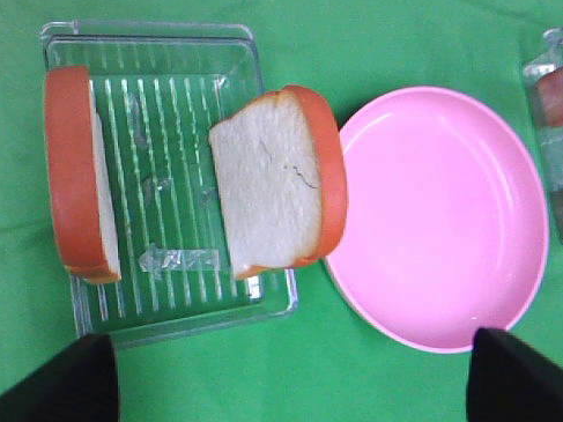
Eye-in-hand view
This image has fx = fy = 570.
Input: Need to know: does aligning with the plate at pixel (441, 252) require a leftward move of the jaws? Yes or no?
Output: no
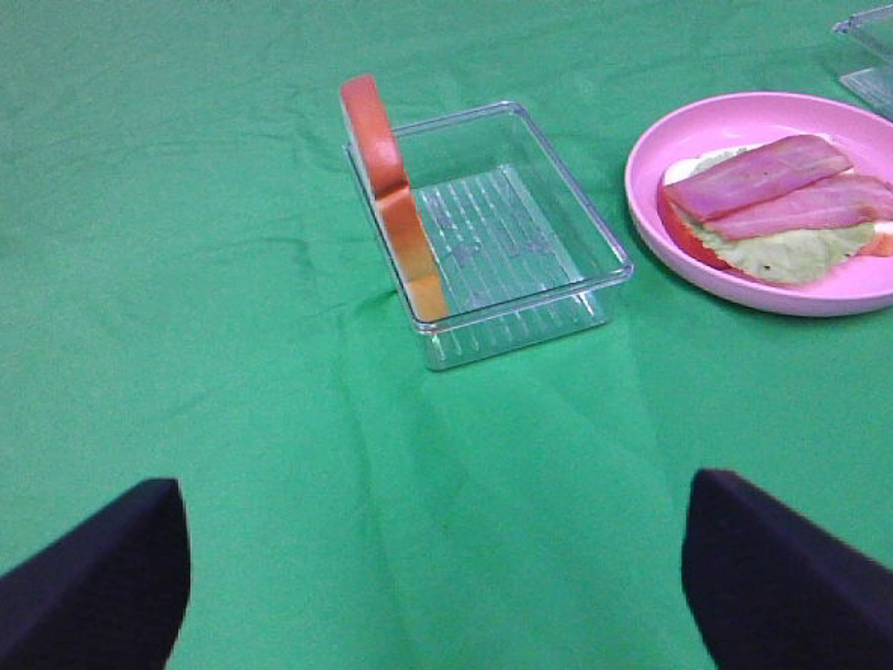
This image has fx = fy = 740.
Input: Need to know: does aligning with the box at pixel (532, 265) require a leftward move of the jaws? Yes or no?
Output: no
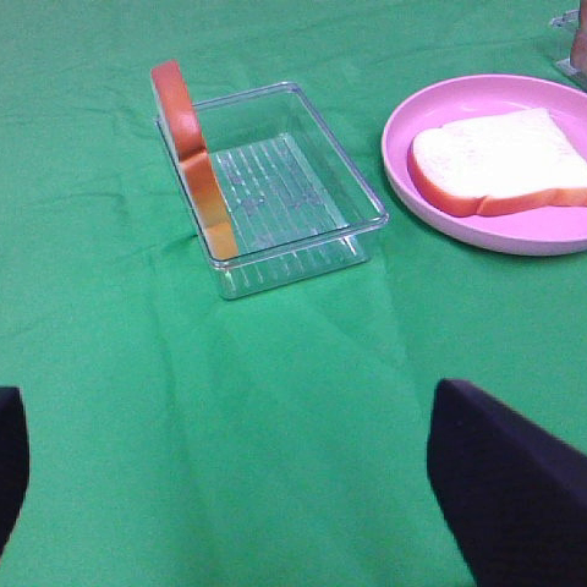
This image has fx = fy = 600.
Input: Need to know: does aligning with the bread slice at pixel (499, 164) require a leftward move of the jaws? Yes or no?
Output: no
